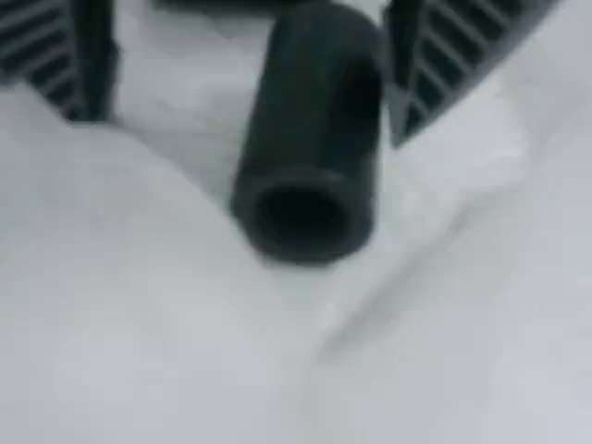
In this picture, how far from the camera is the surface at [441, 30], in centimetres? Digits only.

6.8

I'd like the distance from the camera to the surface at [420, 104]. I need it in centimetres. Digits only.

7.9

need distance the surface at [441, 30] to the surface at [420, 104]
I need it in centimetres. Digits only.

1.4

